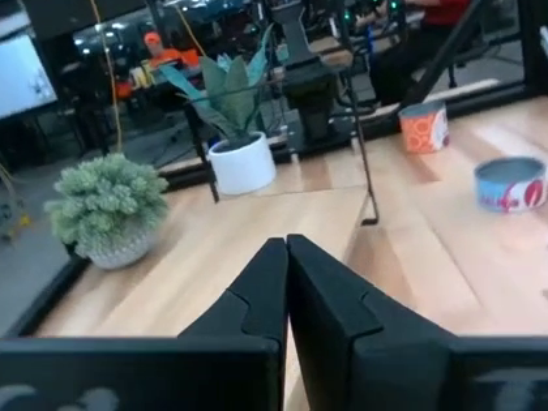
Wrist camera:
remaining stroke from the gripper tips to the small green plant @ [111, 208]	35.4 cm
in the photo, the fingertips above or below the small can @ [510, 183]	below
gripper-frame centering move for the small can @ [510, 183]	24.6 cm to the right; 8.5 cm down
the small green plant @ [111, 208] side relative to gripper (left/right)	left
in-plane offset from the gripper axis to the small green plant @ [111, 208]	16.6 cm to the left; 14.2 cm down
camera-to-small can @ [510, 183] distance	40.5 cm
